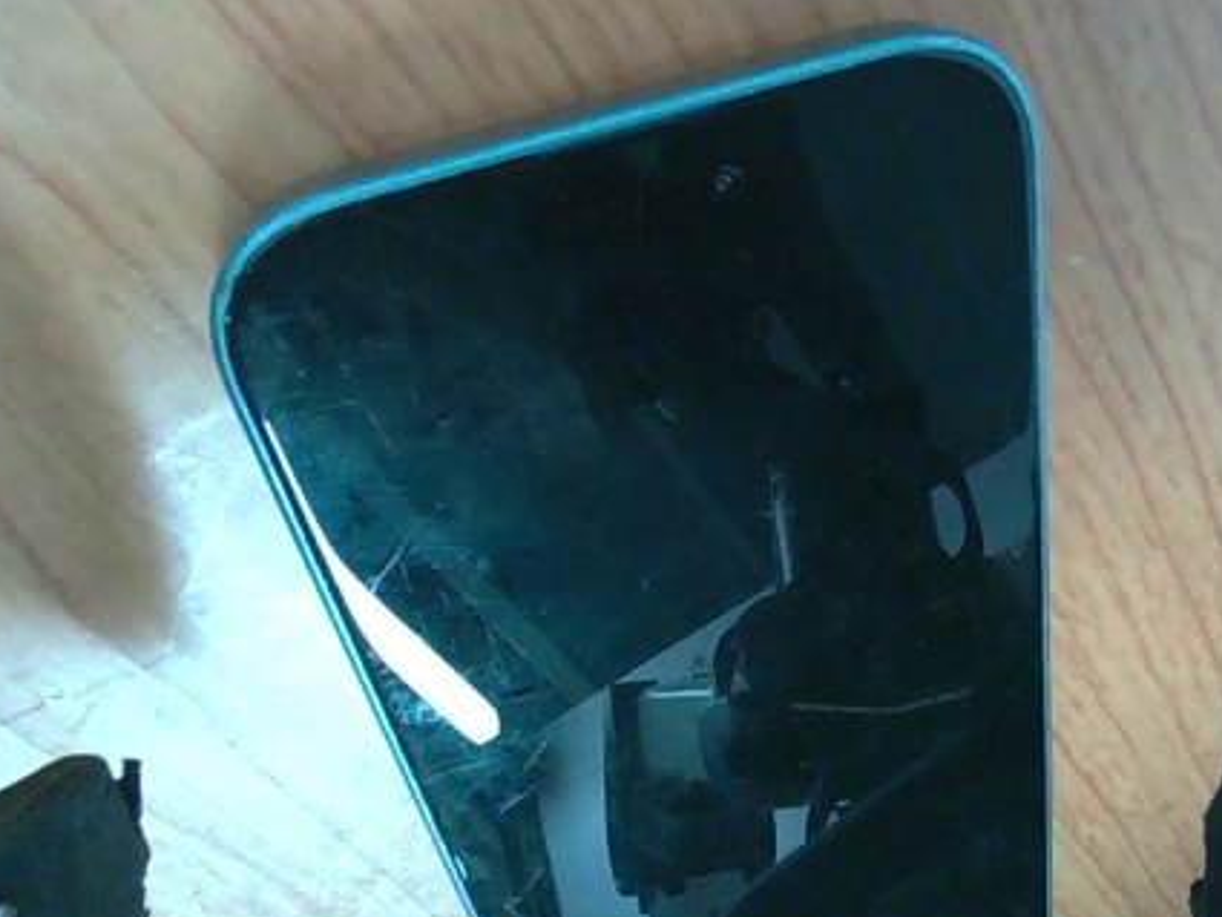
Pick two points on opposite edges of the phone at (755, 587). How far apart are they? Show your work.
Real span ≈ 7.1 cm
Opposite edges: (365, 692), (1045, 510)
Span in the image = √((1045 − 365)² + (692 − 510)²) = 704 px
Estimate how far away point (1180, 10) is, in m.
0.107
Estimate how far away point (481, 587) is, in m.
0.105
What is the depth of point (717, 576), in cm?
11.1
